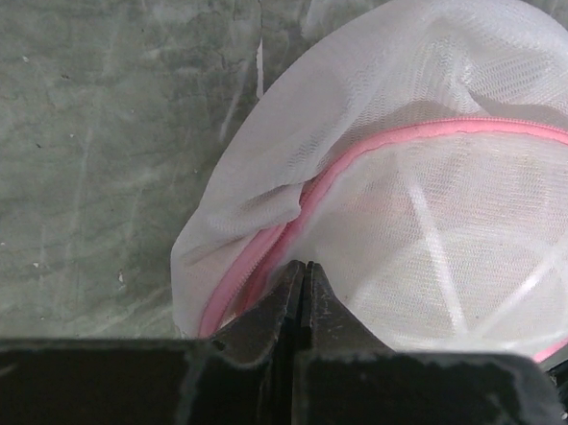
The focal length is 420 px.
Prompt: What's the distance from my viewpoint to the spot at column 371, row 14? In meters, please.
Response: Around 0.123 m.

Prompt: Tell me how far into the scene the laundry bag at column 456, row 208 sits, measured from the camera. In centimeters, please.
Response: Approximately 13.2 cm.

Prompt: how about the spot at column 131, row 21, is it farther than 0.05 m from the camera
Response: Yes.

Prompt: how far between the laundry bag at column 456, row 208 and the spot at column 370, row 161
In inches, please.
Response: ~1.3 in

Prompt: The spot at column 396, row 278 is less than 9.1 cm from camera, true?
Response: No.

